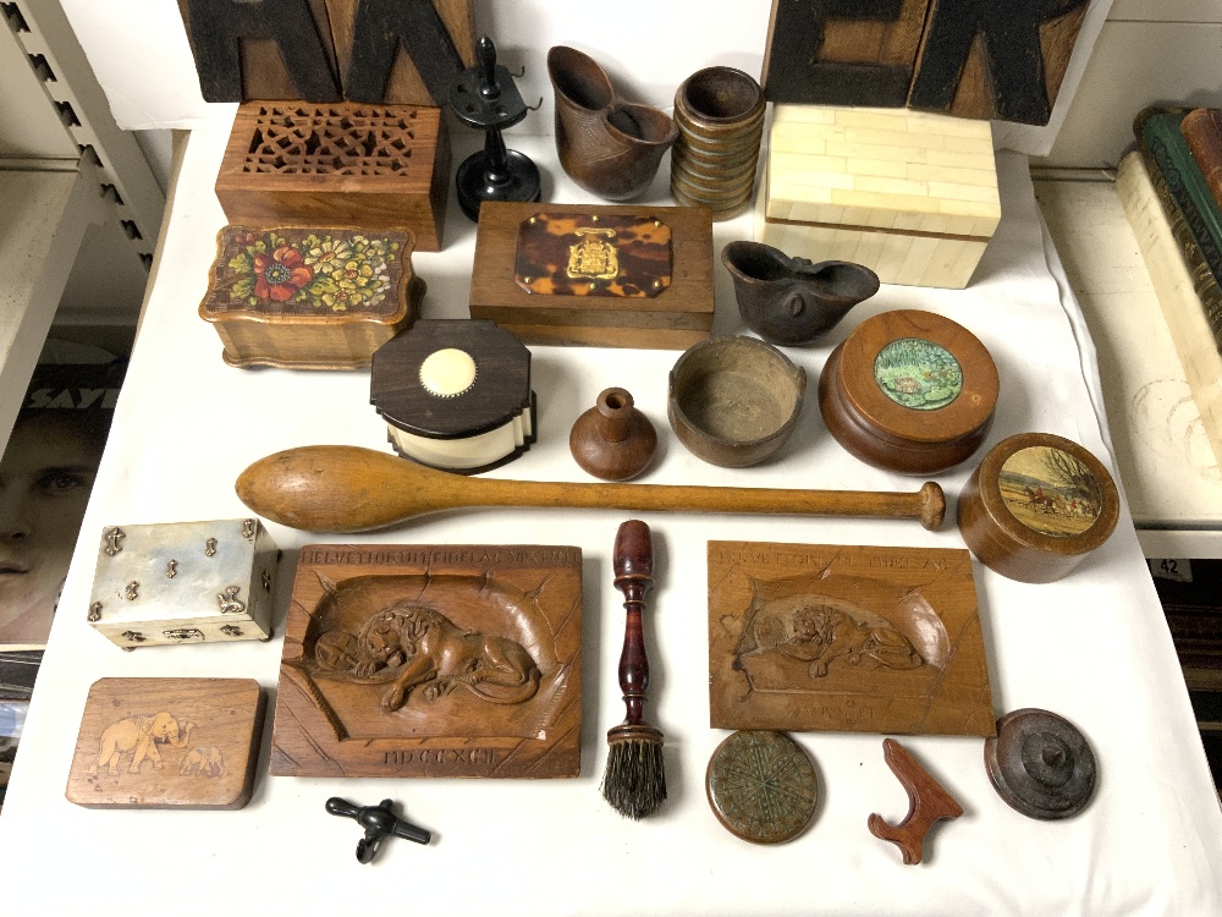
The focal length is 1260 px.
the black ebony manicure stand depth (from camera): 960 mm
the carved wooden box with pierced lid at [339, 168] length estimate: 183 mm
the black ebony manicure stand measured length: 127 mm
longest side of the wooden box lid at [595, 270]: 184 mm
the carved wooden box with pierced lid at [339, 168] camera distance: 1003 mm
